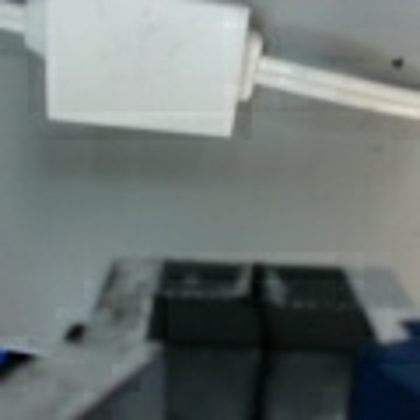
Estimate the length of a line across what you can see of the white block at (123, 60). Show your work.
Actual span ~ 4.3 cm
Edge pixels: (47, 53), (239, 71)
Span in pixels = sqrt((239 - 47)**2 + (71 - 53)**2) = 193 px
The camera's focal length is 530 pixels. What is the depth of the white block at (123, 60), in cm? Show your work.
Distance = focal length * actual span / span in pixels = 530 * 4.3 / 193 = 11.8 cm
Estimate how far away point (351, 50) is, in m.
0.140
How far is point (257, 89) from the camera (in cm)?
14.9
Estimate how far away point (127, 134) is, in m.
0.158
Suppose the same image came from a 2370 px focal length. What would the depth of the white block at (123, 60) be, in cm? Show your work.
Distance = focal length * actual span / span in pixels = 2370 * 4.3 / 193 = 52.8 cm
